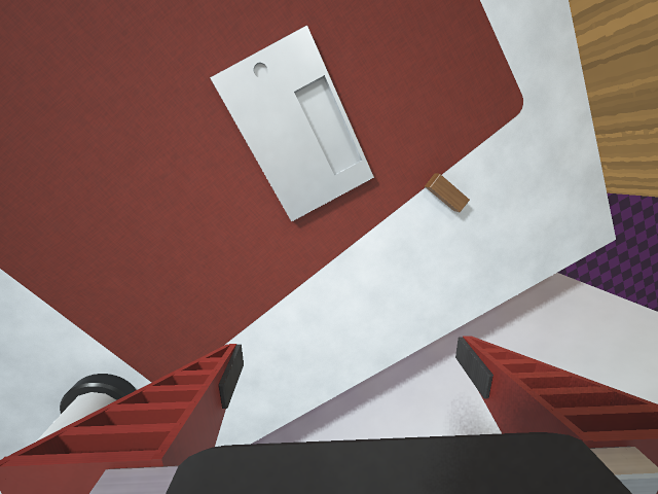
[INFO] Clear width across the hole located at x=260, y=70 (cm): 1.5 cm
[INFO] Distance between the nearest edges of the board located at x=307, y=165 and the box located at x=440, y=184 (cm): 7.4 cm
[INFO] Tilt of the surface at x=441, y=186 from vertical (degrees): 89°
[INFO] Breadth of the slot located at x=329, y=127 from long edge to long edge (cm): 3.9 cm
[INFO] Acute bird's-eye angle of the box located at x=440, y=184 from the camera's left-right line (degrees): 36°
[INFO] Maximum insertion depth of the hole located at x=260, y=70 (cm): 0.4 cm
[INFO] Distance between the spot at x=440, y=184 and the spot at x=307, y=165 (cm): 17.3 cm
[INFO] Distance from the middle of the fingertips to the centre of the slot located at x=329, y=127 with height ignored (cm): 11.5 cm
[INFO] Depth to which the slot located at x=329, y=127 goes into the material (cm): 1.0 cm
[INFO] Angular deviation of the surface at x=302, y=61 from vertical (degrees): 90°
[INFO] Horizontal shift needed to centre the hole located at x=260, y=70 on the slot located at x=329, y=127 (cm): 9.5 cm
